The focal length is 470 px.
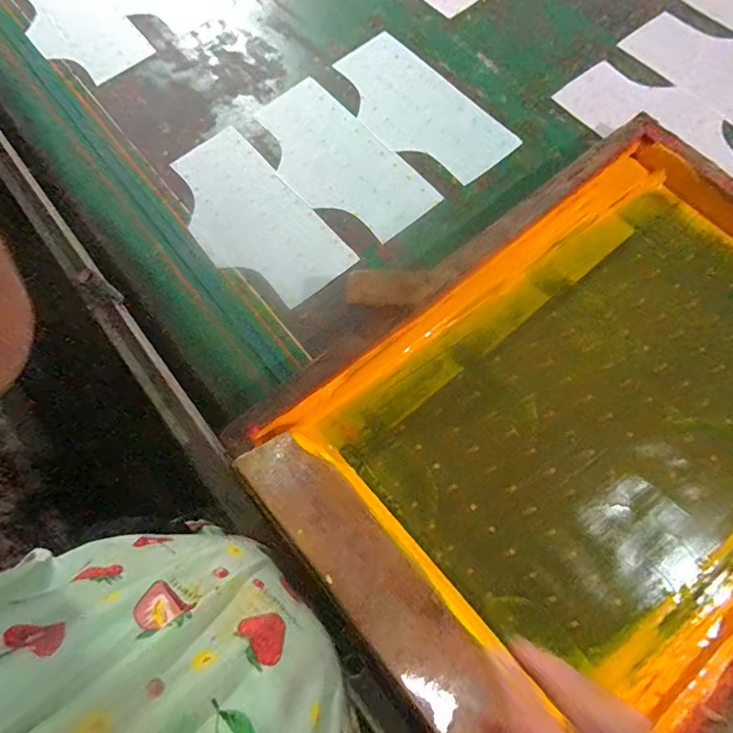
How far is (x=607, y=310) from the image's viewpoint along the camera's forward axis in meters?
0.588

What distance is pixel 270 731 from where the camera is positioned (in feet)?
1.007

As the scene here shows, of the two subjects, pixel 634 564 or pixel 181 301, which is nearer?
pixel 634 564

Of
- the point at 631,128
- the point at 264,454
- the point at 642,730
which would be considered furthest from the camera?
the point at 631,128

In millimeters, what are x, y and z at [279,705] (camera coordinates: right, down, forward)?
(-60, 232, 325)

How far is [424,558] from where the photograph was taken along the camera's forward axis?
1.626 ft

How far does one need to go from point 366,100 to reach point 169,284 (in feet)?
1.357

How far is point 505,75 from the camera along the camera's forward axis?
0.718 meters

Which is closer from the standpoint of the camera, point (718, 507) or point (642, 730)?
point (642, 730)

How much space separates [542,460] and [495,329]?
0.166 metres

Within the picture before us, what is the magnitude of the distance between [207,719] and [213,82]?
2.706 ft

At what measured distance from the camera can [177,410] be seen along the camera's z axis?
0.577 meters

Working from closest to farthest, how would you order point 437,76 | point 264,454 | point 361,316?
point 264,454 < point 361,316 < point 437,76

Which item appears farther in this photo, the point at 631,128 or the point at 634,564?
the point at 631,128

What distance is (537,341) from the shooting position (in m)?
0.577

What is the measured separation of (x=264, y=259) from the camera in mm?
643

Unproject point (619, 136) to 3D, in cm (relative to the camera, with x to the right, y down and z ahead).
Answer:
(32.8, -30.1, 60.1)

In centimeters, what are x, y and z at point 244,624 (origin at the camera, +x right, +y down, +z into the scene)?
(-9.2, 19.3, 35.5)

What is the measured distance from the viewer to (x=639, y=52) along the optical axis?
731 mm

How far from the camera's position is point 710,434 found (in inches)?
21.18

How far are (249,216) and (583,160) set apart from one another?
18.04 inches

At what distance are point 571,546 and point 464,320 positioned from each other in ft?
0.923

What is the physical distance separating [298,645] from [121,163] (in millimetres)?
693
